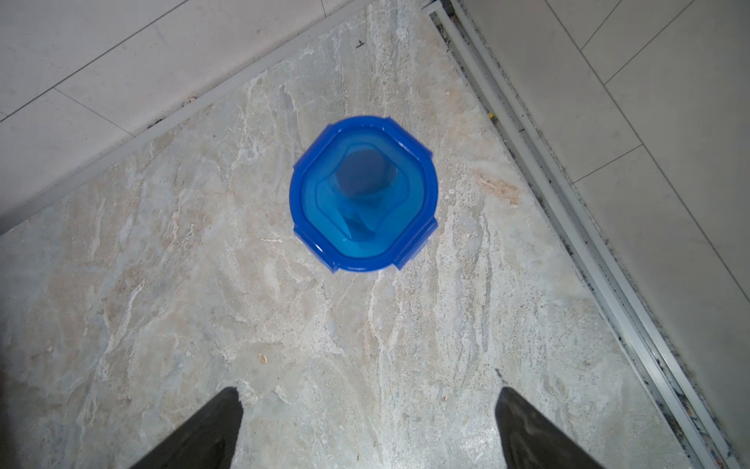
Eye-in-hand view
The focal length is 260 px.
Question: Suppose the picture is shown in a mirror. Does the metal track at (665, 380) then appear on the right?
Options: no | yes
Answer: no

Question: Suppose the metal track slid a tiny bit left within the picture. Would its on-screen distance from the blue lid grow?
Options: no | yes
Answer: no

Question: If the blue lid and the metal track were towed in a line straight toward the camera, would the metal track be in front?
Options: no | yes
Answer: no

